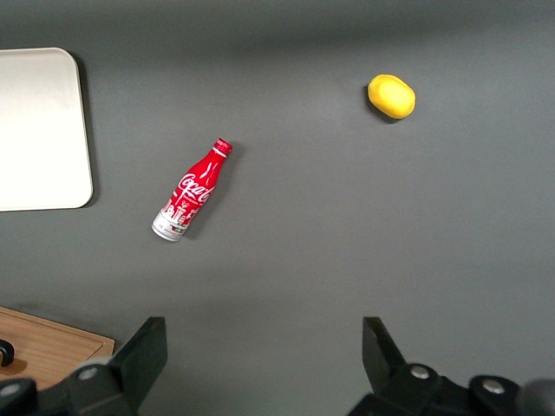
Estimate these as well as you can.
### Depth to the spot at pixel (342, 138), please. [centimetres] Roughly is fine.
57

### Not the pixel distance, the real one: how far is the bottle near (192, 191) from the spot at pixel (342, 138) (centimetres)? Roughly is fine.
27

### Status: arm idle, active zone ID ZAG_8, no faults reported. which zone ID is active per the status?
ZAG_8

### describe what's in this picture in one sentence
A red and white Coca-Cola bottle and a yellow lemon-like object lie on a grey surface, with a white tray at the left, part of a wooden item at lower left and black gripper fingers along the bottom.

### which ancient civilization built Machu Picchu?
Machu Picchu was built by the Inca in the 15th century.

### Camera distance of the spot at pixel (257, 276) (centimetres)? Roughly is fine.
61

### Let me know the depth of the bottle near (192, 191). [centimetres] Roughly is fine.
54

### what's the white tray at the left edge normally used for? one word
Carrying

